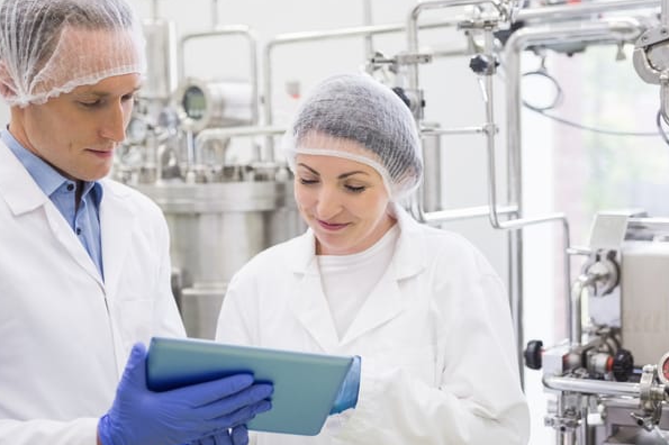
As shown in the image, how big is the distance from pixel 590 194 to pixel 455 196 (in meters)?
1.49

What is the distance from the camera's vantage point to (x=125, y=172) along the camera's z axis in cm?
285

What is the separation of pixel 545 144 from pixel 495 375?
2023 millimetres

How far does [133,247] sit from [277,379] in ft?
1.39

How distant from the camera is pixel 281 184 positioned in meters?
2.70

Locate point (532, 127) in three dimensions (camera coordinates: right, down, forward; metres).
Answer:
(0.69, -0.33, 3.13)

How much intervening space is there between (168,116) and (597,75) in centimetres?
222

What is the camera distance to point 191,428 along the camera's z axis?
114 centimetres

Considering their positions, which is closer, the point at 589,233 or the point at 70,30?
the point at 70,30

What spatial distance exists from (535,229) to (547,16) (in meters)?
1.21

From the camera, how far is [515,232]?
226cm

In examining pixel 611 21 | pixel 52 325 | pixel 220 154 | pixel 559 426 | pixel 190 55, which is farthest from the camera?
pixel 190 55

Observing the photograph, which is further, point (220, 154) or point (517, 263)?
point (220, 154)

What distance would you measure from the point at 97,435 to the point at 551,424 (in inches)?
33.2

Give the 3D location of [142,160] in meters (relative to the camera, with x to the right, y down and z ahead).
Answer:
(-0.62, -0.20, 2.92)

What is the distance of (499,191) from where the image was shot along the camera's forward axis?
9.61 feet

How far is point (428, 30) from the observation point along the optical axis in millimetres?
3053

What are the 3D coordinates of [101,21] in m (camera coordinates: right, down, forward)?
(-0.33, -0.28, 1.26)

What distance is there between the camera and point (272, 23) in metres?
3.53

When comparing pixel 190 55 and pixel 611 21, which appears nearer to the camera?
pixel 611 21

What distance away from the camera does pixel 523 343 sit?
2313mm

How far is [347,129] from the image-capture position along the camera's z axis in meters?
1.37

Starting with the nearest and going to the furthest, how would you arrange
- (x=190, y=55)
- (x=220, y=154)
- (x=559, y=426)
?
(x=559, y=426), (x=220, y=154), (x=190, y=55)
